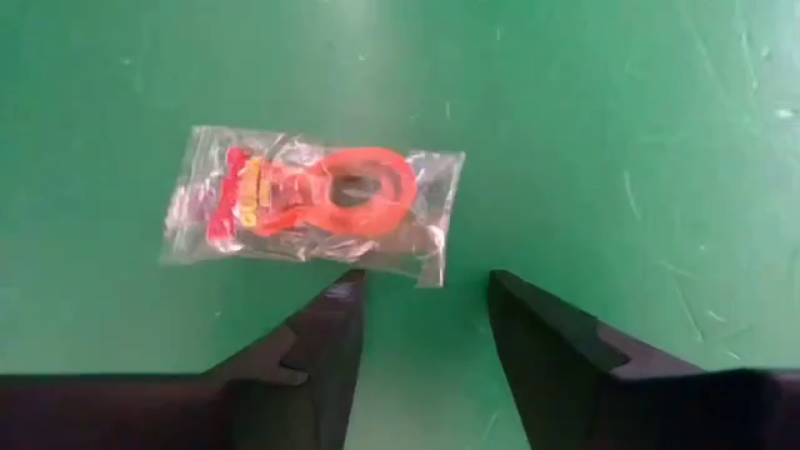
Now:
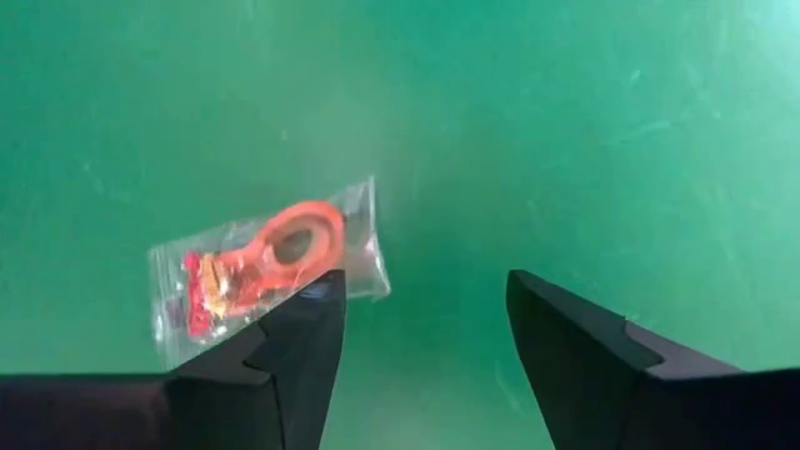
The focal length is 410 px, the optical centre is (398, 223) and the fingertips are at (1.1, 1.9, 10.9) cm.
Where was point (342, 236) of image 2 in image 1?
[408, 201]
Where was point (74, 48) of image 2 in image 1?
out of view
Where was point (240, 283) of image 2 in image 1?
[282, 204]
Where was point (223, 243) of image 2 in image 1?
[277, 151]
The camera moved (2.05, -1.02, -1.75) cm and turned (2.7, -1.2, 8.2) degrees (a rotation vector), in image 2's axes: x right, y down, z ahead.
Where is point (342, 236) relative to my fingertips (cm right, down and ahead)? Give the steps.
Match in image 1: (408, 201)
Lens distortion: small
With the camera's turn undone = (408, 201) rotated by (-2.7, 1.2, -8.2) degrees = (415, 218)
Parallax in x = 415 - 342 = 73 px
Pixels from centre = 415 - 398 = 17 px
Depth = (focal length × move right - pixels from centre × move ahead) / parallax = (410 × 2.05 - 17 × (-1.75)) / 73 = (840.5 - (-29.75)) / 73 = 870.25 / 73 = 11.9 cm
Right of the camera = (x - centre x) × depth / focal length = (342 - 398) × 11.9 / 410 = -1.6 cm
Down from the camera = (y - centre y) × depth / focal length = (236 - 223) × 11.9 / 410 = 0.4 cm
Offset = (right, down, depth) - fingertips = (-1.6, 0.4, 11.9) - (1.1, 1.9, 10.9) = (-2.7, -1.5, 1.0) cm
Is that point where the fingertips would close? maybe
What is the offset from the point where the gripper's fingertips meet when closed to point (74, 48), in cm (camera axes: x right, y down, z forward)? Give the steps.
Match in image 1: out of view, so can't triangulate
Depth ≈ 13.3 cm
Right of the camera ≈ -10.7 cm
Down from the camera ≈ -5.8 cm
Offset = (right, down, depth) - fingertips = (-10.7, -5.8, 13.3) - (1.1, 1.9, 10.9) = (-11.8, -7.7, 2.4) cm
Is that point where the fingertips would close? no
